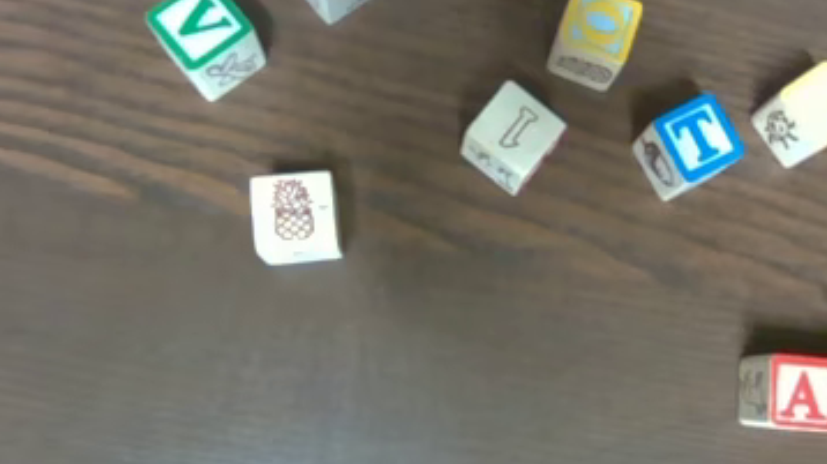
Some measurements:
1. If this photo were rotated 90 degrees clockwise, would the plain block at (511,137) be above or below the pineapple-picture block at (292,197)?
below
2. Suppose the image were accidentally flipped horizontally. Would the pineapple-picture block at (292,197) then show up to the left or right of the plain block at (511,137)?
right
